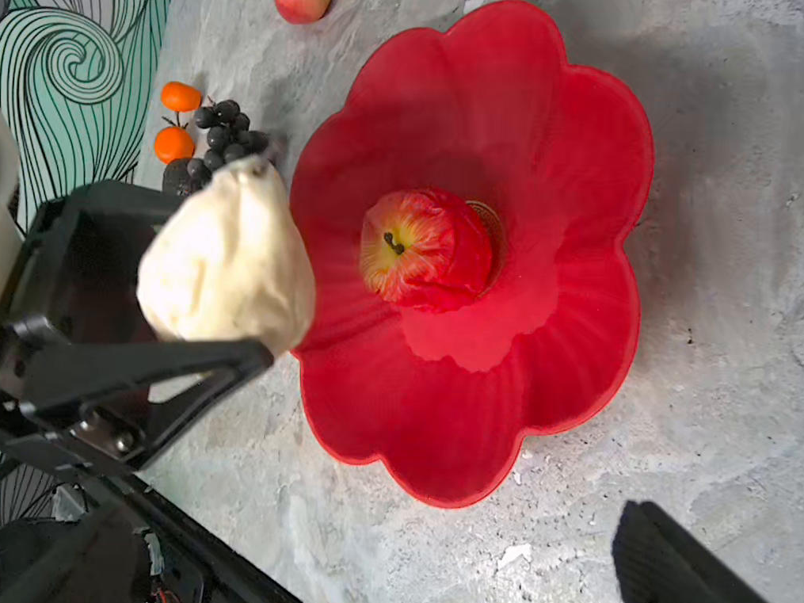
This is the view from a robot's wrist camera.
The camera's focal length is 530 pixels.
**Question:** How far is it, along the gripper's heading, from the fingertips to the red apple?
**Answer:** Along where the gripper points, the separation between its tips and the red apple is 18.2 cm.

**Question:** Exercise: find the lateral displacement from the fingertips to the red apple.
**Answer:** Centering the tool tip on the red apple calls for a sideways translation of 3.0 cm right.

